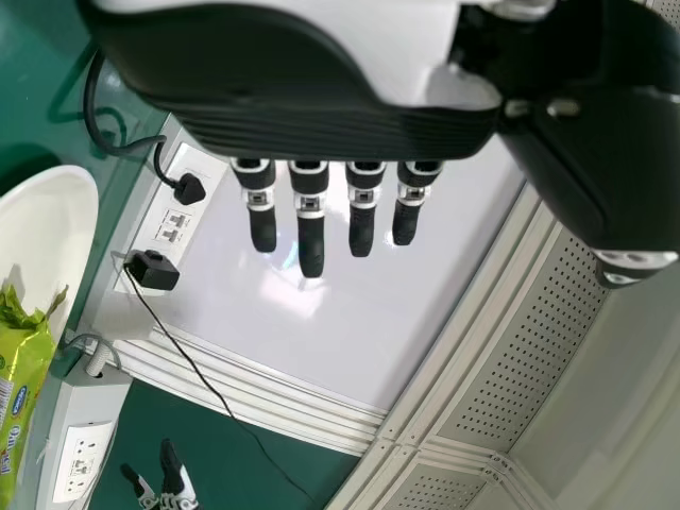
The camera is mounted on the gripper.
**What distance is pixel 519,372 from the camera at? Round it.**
Somewhere near 0.80 m.

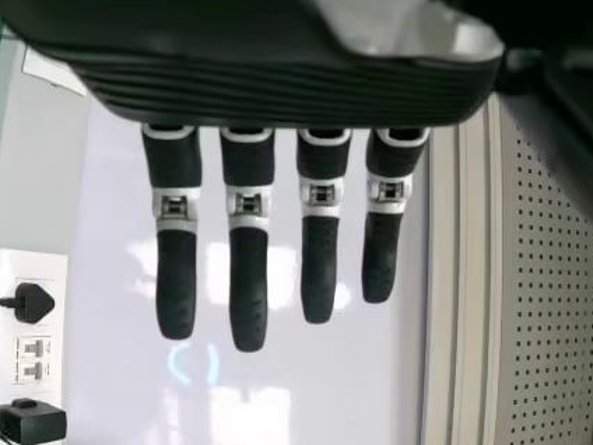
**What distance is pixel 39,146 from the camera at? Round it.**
Somewhere near 0.51 m.

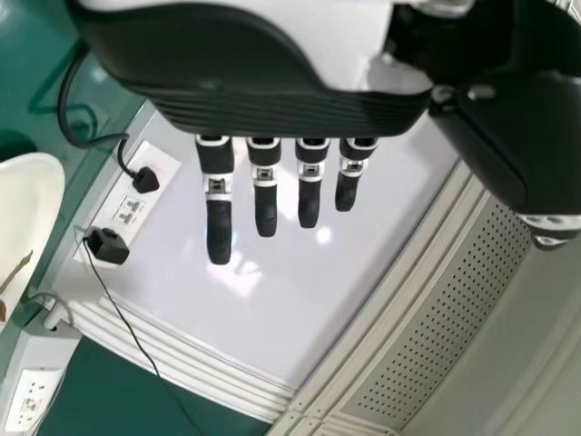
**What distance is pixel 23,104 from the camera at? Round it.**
Somewhere near 0.18 m.

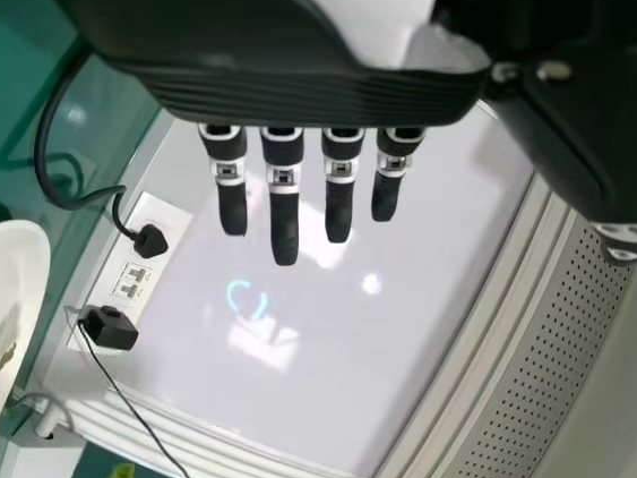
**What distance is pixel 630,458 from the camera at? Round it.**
Somewhere near 0.63 m.

